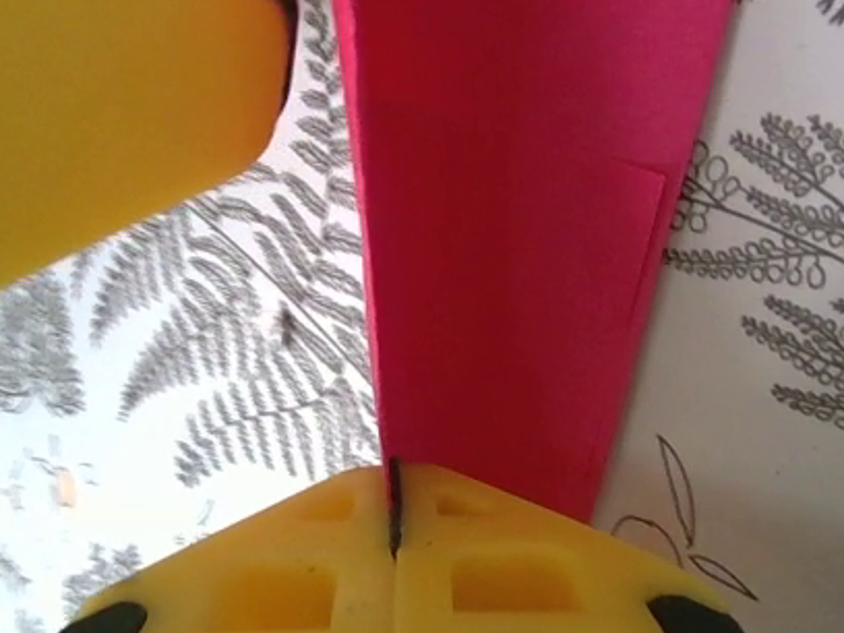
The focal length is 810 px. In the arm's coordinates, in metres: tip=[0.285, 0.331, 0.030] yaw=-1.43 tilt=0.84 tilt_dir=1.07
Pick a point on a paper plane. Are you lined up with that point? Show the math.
Paper plane: at (545, 15)
Going straight down, the gripper lands at: (485, 468)
Gap right in the image ≈ 0.017 m
Gap up in the image ≈ 0.055 m
Image right, in the arm's axes = (cos(yaw), sin(yaw)) = (cos(-1.43), sin(-1.43)) = (0.140, -0.990)
Image up, in the arm's axes = (-sin(yaw), cos(yaw)) = (0.990, 0.140)
Move = gap right × image right + gap up × image up = 0.017 × (0.140, -0.990) + 0.055 × (0.990, 0.140) = (0.057, -0.009) m
New position = tip + move = (0.285, 0.331) + (0.057, -0.009) = (0.342, 0.322) m
Distance to move = √(0.057² + (-0.009)²) = 0.058 m
Lined up (within 0.02 m)? 0.058 ≥ 0.02, so no
